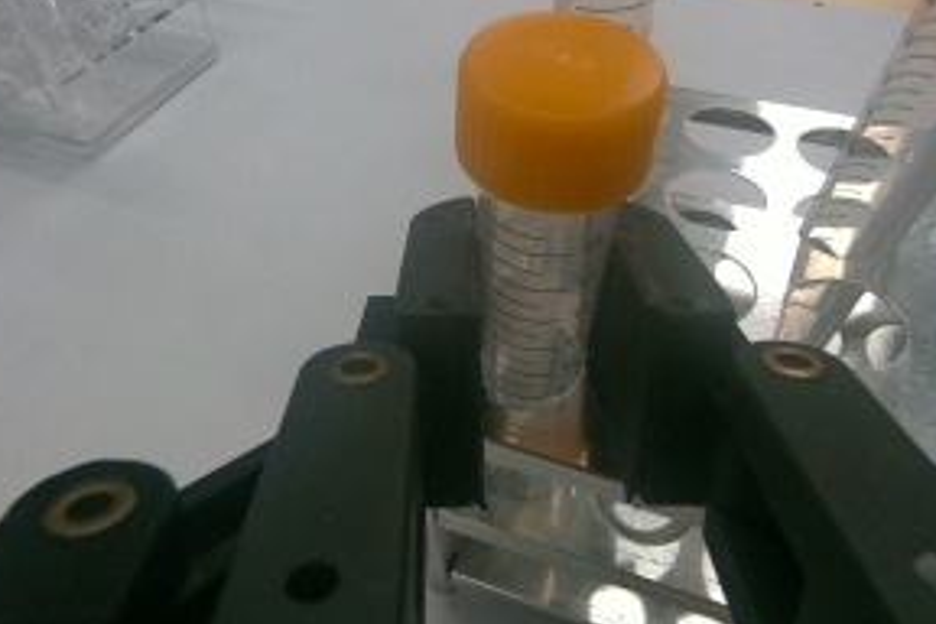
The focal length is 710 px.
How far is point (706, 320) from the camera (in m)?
0.076
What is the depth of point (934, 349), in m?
0.107
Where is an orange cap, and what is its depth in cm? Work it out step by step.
Position in the image: (563, 76)
Edges: (459, 112), (661, 112)
Size in pixels = 661 - 459 = 202 px
Real size ≈ 1.9 cm
Depth = focal length × real size / size in pixels = 710 × 1.9 / 202 = 6.7 cm
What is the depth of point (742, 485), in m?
0.072
